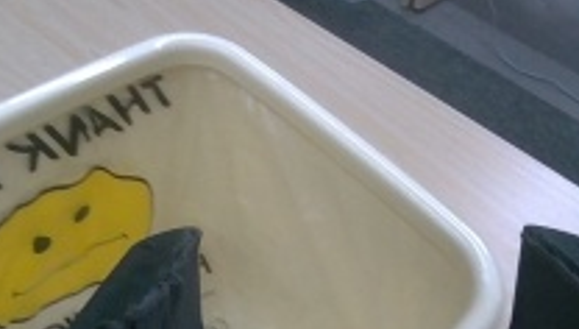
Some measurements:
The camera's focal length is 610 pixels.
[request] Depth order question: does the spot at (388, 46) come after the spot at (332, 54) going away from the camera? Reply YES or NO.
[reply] YES.
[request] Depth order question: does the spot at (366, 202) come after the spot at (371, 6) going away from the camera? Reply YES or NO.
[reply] NO.
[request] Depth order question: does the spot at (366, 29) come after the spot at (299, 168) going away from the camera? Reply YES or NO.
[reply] YES.
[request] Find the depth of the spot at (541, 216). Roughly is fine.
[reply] 40 centimeters.
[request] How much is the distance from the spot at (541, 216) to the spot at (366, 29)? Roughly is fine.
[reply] 135 centimeters.
